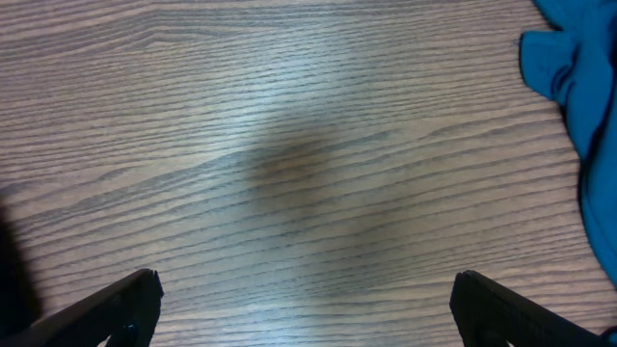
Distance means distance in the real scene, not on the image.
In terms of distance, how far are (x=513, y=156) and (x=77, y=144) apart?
0.316 metres

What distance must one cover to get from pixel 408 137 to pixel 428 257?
0.311 feet

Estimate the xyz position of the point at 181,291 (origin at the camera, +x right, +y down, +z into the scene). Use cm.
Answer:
(-9.5, 9.2, 23.9)

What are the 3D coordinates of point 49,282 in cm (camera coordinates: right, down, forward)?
(-19.4, 8.4, 23.5)

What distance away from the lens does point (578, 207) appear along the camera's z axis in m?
0.237

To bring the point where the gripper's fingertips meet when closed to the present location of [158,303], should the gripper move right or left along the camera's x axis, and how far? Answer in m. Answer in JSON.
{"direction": "left", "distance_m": 0.045}

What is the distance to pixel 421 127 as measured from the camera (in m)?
0.225

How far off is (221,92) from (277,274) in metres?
0.140

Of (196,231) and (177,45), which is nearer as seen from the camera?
(177,45)

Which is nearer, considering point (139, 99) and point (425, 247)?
point (139, 99)

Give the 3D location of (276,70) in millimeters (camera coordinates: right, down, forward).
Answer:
(-20, -70, 216)

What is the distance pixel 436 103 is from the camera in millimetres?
222

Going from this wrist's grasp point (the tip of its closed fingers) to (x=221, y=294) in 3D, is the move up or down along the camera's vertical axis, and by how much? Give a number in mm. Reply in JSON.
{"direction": "down", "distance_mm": 59}

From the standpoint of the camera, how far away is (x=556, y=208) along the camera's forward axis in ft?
0.778

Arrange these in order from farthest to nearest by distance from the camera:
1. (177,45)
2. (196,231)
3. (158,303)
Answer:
(196,231), (177,45), (158,303)

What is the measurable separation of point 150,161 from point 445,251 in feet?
0.754

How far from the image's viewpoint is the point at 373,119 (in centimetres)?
22.3

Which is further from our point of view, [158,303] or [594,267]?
[594,267]

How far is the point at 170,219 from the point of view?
0.230 meters

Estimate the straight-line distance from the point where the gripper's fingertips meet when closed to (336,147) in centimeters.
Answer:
14.2

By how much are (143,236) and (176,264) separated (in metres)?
0.032

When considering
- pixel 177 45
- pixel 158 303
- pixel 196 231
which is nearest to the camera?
pixel 158 303

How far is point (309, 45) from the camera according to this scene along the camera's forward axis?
0.214 meters

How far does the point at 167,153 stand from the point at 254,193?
0.068m

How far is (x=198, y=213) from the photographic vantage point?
0.230m

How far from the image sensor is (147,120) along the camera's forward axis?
21.8 centimetres

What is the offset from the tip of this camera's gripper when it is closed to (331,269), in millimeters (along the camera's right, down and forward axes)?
(20, 40, 145)
